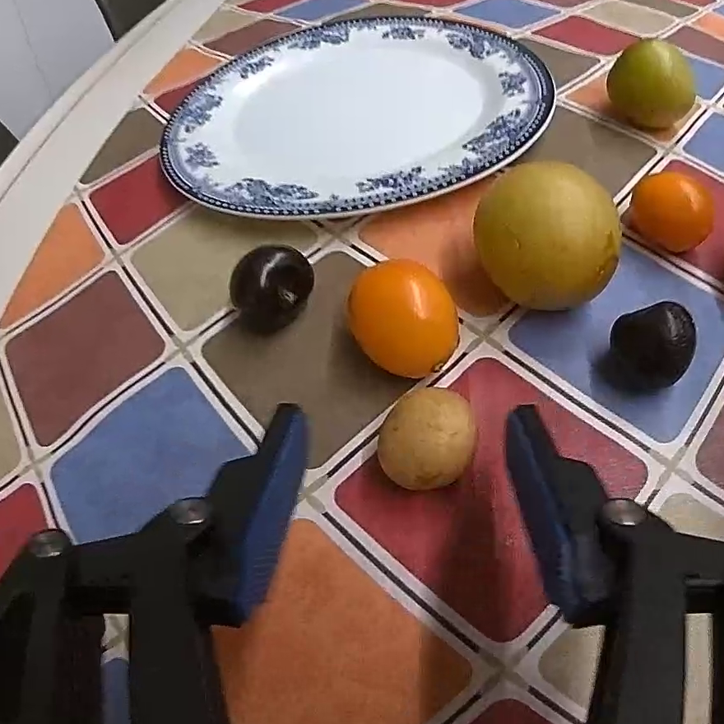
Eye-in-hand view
Could you tell me the width of the small tan fruit at (429, 439)?
roughly 2.5 centimeters
From where this photo was taken, how far away is the orange at (404, 318)?
roughly 14.4 centimeters
Does the dark plum at (272, 290) have a width larger than 1 centimeter? Answer yes or no.
yes
What's the range from the camera to the dark plum at (272, 290)?
roughly 16.3 centimeters
Teleop here, how wide is the orange at (404, 318) so I can set the jaws?
roughly 3.2 centimeters
dist the dark plum at (272, 290) to the big yellow-green fruit at (548, 236)?
roughly 8.9 centimeters
Nearer to camera: the big yellow-green fruit at (548, 236), or the plate at (215, 191)?
the big yellow-green fruit
